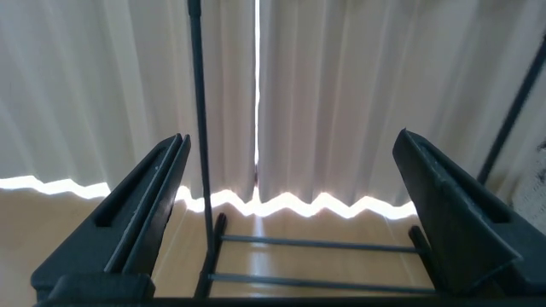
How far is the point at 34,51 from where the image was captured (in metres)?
0.93

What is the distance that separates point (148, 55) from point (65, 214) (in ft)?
2.58

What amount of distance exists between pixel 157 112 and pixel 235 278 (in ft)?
2.14

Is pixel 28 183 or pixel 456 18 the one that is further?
pixel 28 183

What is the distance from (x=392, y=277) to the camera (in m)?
0.95

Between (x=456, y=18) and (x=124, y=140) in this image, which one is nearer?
(x=456, y=18)

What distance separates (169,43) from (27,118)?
2.268 ft

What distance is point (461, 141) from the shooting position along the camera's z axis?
3.286 feet

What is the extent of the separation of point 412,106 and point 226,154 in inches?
27.54

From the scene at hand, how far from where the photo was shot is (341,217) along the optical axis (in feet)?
3.84

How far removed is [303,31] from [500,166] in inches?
35.19

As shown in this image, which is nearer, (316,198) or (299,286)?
(299,286)

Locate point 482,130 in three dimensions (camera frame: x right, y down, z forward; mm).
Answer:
(750, -83, 969)

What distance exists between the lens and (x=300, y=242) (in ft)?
3.46

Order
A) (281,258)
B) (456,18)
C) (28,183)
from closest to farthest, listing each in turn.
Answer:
(456,18)
(281,258)
(28,183)

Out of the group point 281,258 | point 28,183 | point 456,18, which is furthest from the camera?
point 28,183

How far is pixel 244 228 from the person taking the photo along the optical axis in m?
1.11

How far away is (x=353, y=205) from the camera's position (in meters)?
1.17

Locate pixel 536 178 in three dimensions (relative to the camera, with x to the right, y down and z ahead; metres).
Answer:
(0.698, 0.064, 0.720)

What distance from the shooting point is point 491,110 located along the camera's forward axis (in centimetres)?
92.9

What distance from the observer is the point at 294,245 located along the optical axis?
1049 mm

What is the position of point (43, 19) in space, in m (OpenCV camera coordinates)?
(-0.710, -0.425, 0.864)

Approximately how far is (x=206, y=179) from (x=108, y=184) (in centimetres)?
67.9
